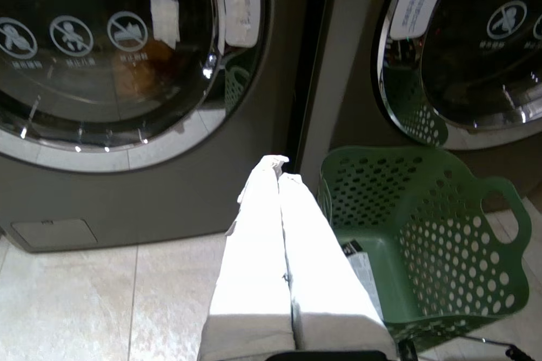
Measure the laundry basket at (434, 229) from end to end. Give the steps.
Actual span ≈ 36.0 cm
Edges: (391, 148), (485, 325)
Span in the image = sqrt((485 - 391)^2 + (325 - 148)^2) = 200 px
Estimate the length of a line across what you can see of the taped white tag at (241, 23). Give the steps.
Actual span ≈ 5.0 cm
Edges: (225, 23), (259, 23)
Span in the image = 259 - 225 = 34 px
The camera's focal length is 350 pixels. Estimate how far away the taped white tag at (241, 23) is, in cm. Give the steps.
Distance = focal length * actual span / span in the image = 350 * 5.0 / 34 = 51.5 cm
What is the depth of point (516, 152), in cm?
76.9
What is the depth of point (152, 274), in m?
0.875
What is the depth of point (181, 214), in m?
0.847
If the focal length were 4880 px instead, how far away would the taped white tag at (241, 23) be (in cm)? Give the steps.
Distance = focal length * actual span / span in the image = 4880 * 5.0 / 34 = 717.6 cm
